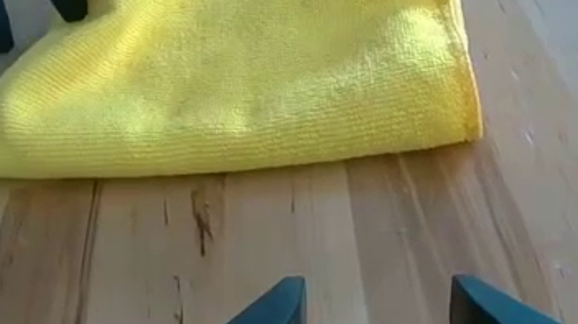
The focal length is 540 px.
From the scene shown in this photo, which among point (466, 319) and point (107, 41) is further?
point (107, 41)

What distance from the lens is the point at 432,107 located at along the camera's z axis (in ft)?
0.590

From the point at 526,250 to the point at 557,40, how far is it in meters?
0.104

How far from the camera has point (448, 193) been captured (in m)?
0.176

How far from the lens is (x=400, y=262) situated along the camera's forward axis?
0.162 metres

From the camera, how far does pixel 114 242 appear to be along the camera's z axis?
191 millimetres

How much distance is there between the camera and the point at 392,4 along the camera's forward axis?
0.209m

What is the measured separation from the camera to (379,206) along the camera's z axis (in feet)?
0.583

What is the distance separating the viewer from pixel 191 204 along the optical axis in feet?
0.640

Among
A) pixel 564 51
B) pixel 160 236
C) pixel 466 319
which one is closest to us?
pixel 466 319

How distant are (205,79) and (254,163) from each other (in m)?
0.042

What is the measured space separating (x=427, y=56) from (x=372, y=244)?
6.8 cm

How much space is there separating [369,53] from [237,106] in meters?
0.052

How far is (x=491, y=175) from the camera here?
0.177 meters

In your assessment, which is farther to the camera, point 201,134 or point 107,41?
point 107,41

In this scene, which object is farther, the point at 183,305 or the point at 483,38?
the point at 483,38

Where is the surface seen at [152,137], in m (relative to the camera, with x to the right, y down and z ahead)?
(-0.048, -0.008, 0.197)

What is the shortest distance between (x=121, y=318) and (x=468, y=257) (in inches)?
4.36

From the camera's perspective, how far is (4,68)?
0.916 feet

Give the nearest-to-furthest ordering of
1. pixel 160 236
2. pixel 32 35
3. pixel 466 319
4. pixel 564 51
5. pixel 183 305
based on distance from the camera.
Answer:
pixel 466 319 < pixel 183 305 < pixel 160 236 < pixel 564 51 < pixel 32 35

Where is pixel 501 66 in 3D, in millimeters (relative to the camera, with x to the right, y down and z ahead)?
(86, -38, 211)

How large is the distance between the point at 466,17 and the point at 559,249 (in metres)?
0.122

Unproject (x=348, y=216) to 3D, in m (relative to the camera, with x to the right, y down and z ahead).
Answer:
(0.020, 0.019, 0.178)
